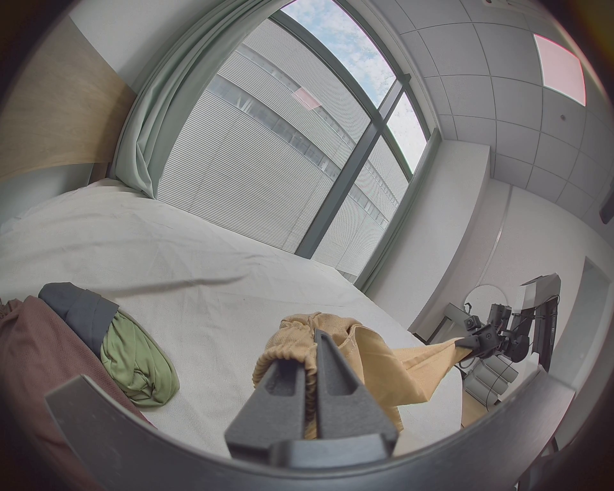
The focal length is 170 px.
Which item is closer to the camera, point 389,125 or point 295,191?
point 295,191

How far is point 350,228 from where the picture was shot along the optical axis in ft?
5.673

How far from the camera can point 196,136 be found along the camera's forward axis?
0.766 m

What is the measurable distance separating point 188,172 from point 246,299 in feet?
2.921

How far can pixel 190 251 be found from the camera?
52.8 cm

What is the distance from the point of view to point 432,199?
5.977 feet

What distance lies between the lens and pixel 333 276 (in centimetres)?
138.9

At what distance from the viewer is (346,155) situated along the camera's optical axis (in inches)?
57.84

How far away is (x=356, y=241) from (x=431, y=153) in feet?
5.969

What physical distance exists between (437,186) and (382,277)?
4.821 ft

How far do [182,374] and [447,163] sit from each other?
304.8cm

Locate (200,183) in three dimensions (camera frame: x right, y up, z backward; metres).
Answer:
(-0.670, 0.398, -0.903)

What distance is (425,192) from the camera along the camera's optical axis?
1906mm

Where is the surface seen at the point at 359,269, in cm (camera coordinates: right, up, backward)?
(69.9, -31.9, -212.7)

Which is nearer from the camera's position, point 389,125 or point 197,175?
point 197,175

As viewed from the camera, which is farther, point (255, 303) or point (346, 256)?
point (346, 256)

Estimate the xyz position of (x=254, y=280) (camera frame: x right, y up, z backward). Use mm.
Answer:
(-202, -133, -620)

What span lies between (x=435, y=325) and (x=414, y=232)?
1.346m

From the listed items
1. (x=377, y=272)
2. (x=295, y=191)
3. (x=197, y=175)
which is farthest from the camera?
(x=377, y=272)

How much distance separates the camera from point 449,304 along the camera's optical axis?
172.1 cm

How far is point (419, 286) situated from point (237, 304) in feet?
6.545

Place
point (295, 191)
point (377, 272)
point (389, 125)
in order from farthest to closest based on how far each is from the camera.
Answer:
point (377, 272) → point (389, 125) → point (295, 191)

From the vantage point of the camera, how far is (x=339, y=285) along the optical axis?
123.1 cm
